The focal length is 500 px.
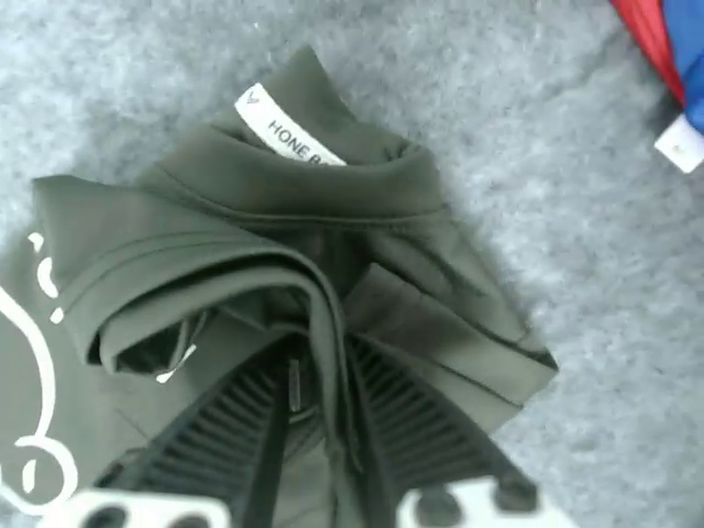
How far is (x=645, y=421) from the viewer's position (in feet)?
0.63

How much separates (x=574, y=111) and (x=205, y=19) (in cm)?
12.4

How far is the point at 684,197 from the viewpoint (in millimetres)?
174

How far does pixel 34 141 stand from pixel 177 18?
0.06m

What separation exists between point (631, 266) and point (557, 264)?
0.03 meters

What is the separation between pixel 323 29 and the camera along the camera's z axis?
0.525ft

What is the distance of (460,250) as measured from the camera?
0.16 metres

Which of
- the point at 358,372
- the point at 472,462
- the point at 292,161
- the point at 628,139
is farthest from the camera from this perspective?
the point at 628,139

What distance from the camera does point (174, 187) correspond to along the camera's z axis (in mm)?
148

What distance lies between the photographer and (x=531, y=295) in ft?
0.59

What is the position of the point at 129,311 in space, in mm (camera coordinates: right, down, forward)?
(-52, 11, 117)

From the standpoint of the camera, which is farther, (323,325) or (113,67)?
(113,67)

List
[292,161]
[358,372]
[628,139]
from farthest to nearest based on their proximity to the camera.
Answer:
[628,139]
[292,161]
[358,372]

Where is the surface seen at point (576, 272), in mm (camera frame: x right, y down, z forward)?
(81, 2, 179)

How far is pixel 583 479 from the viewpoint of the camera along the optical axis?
0.644ft

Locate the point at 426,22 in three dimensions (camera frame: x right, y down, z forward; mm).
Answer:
(25, -78, 160)

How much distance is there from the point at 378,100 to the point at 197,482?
128 millimetres

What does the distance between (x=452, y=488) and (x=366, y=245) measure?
0.293 feet

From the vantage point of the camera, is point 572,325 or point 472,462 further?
point 572,325

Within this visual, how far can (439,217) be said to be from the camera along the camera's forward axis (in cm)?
15.4

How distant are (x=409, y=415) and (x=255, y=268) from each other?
5.0 cm

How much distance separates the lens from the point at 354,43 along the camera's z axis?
6.35 inches
